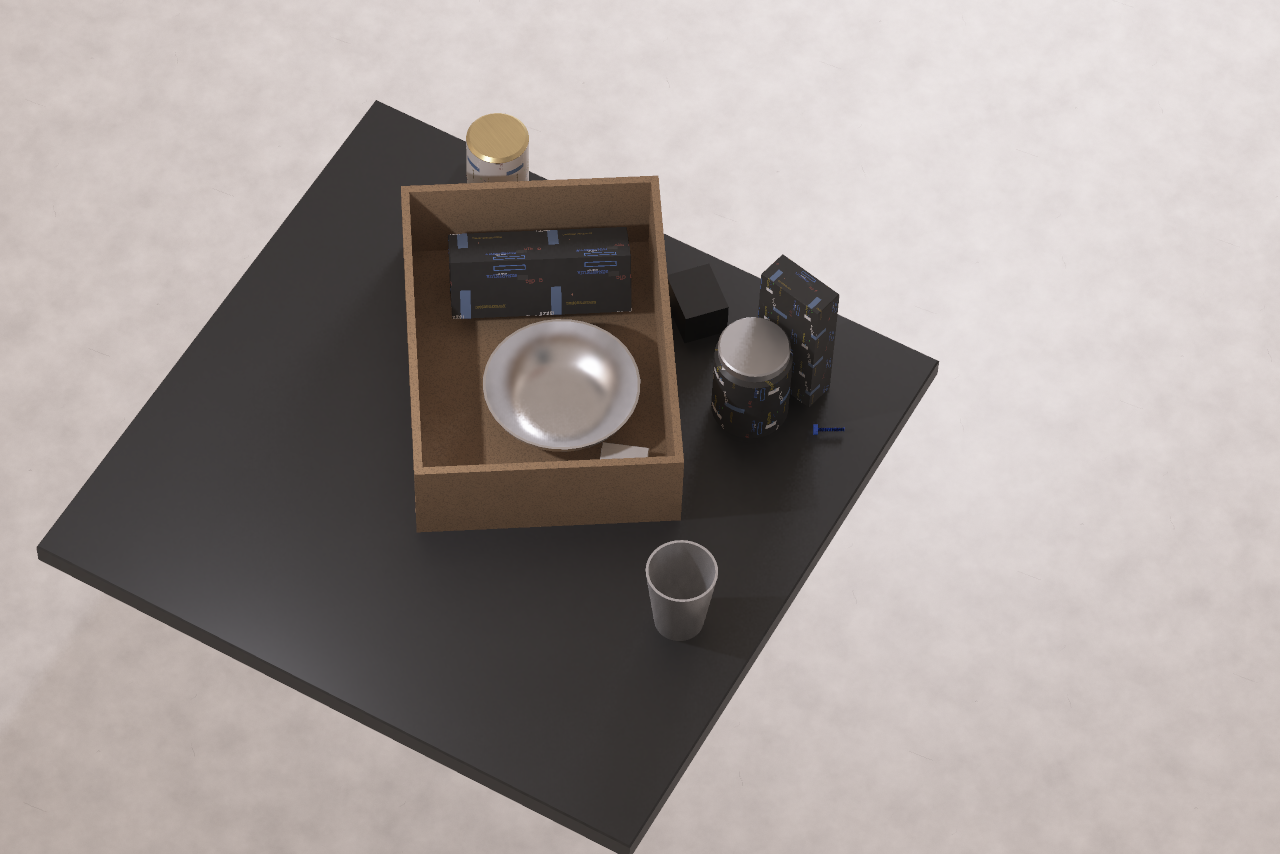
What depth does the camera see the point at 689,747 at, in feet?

I'd estimate 15.3 ft.

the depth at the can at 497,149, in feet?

Its depth is about 16.3 ft.

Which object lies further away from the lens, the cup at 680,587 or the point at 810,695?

The more distant is the point at 810,695.

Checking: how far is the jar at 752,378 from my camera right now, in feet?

The camera is 15.7 ft from the jar at 752,378.

